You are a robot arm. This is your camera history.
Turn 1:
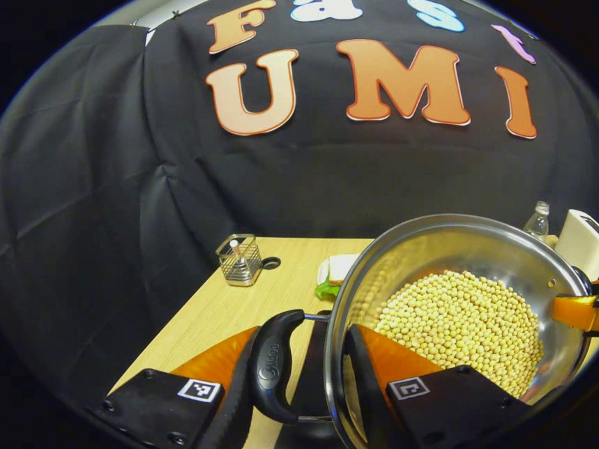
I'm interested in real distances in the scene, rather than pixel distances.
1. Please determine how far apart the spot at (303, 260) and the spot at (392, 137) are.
45.4cm.
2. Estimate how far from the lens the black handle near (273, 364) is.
8.6cm.
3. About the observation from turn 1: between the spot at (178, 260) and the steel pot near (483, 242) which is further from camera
The spot at (178, 260).
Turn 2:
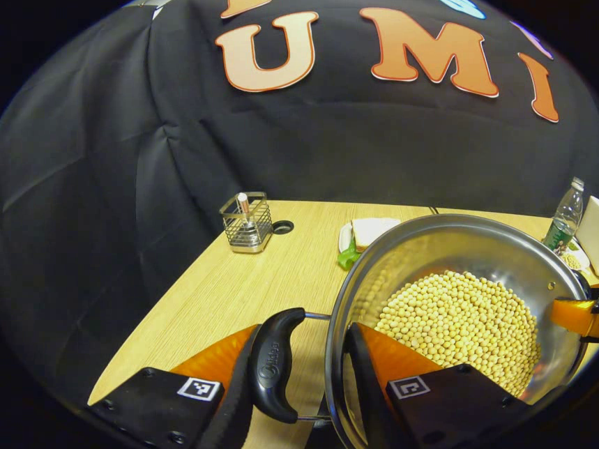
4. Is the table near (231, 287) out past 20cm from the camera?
Yep.
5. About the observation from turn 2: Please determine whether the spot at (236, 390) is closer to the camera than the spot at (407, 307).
Yep.
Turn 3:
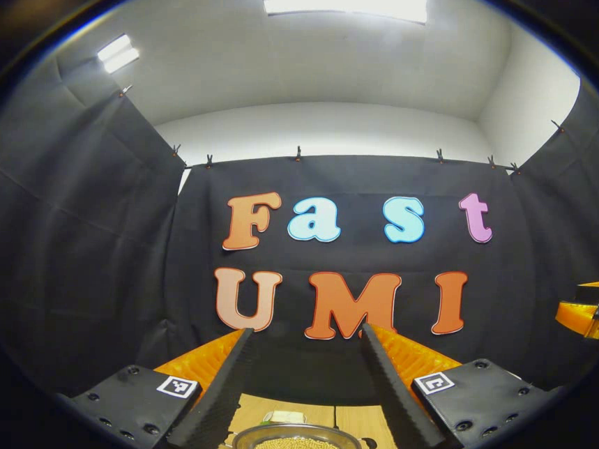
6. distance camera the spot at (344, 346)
72.7cm.
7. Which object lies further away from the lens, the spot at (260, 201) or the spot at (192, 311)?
The spot at (260, 201).
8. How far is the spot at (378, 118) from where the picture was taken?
216.2cm.
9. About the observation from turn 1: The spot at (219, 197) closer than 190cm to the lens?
Yep.
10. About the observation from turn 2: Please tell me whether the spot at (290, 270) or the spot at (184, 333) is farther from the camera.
The spot at (290, 270).
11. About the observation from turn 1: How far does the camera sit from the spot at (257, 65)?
50.6cm.
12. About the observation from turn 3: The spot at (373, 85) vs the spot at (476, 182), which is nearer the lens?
The spot at (476, 182).
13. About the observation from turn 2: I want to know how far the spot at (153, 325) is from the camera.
26.2cm.
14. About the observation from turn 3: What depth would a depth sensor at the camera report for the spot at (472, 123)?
200.4cm.
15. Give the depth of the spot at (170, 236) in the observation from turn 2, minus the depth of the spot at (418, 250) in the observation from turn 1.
45.3cm.
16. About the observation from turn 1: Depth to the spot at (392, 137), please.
53.1cm.
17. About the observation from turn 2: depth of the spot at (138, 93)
46.9cm.
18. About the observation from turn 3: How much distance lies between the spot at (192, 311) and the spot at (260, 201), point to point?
71.5cm.
